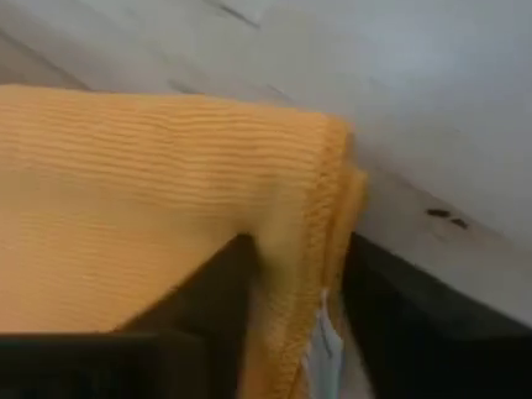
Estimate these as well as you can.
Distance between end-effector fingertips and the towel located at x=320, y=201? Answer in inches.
roughly 1.1 in

